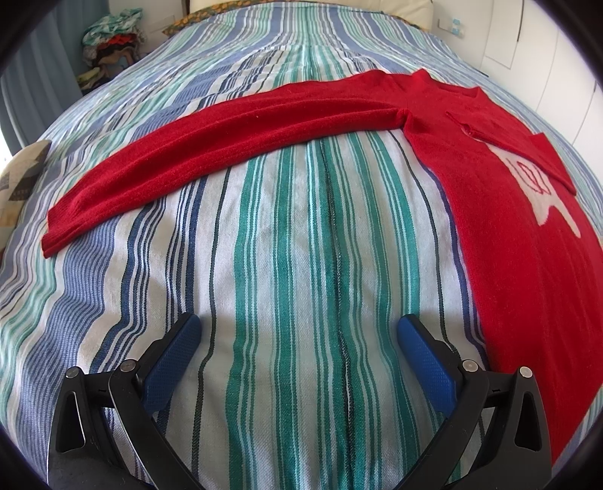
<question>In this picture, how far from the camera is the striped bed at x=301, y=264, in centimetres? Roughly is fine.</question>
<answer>about 10 cm</answer>
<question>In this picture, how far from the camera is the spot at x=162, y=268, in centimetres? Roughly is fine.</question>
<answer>about 10 cm</answer>
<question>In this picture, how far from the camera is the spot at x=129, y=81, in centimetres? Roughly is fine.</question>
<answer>about 38 cm</answer>
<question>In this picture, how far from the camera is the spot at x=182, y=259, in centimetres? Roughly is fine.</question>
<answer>about 11 cm</answer>
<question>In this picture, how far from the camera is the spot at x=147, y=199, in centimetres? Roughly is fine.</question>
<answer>about 13 cm</answer>
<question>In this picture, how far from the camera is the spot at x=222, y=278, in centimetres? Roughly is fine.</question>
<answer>about 10 cm</answer>
